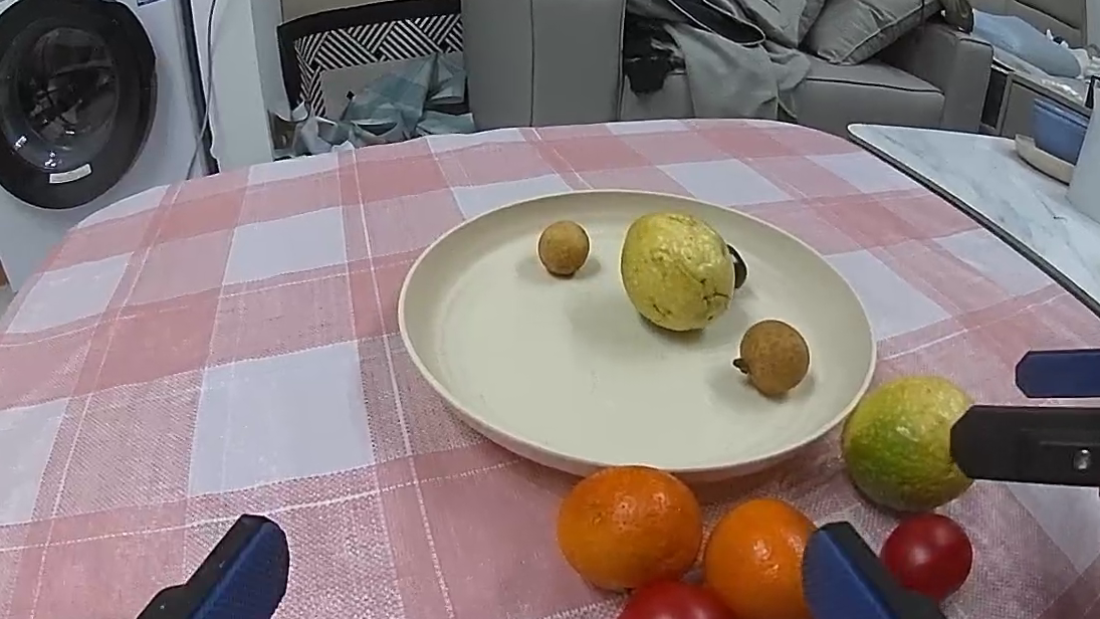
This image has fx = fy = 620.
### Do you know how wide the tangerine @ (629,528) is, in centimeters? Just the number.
3.9

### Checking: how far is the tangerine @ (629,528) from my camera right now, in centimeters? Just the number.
14.7

